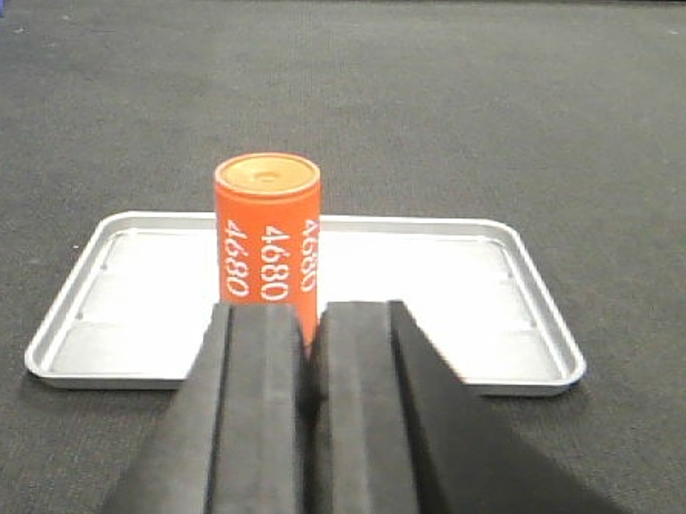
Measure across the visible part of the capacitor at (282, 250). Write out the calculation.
Real size ≈ 3.9 cm
Edge pixels: (219, 250), (319, 250)
Size in the image = 319 - 219 = 100 px
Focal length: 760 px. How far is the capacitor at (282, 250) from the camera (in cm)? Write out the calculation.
Depth = focal length · real size / size in the image = 760 · 3.9 / 100 = 29.6 cm
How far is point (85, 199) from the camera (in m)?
0.475
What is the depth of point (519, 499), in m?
0.069
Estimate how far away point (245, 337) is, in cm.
10.0
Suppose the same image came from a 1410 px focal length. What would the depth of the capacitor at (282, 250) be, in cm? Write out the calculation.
Depth = focal length · real size / size in the image = 1410 · 3.9 / 100 = 55.0 cm
